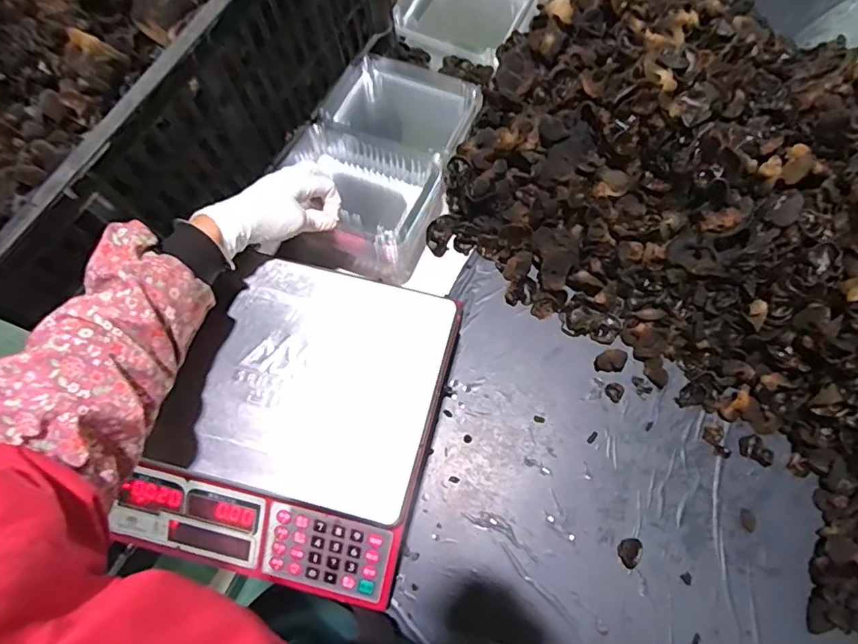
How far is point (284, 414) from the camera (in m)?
0.468
